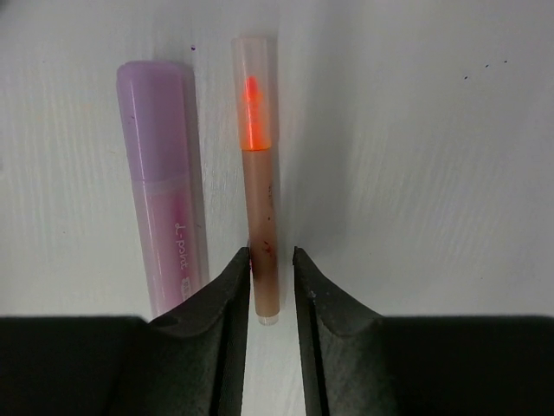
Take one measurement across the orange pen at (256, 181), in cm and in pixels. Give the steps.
Actual size ≈ 12.2 cm
Edge pixels: (249, 38), (263, 323)
Size in the image = √((263 - 249)² + (323 - 38)²) = 285 px
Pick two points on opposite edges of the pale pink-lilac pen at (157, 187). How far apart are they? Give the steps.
Actual size ≈ 2.1 cm
Edge pixels: (133, 190), (190, 185)
Size in the image = √((190 - 133)² + (190 - 185)²) = 57 px
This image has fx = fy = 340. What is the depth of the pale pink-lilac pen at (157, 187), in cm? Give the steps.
Distance from the camera = focal length × actual size / size in the image = 340 × 2.1 / 57 = 12.5 cm
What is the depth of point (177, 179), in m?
0.131
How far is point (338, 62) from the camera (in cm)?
12.4
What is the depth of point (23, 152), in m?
0.144
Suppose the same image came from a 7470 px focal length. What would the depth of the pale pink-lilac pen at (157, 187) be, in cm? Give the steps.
Distance from the camera = focal length × actual size / size in the image = 7470 × 2.1 / 57 = 275.2 cm
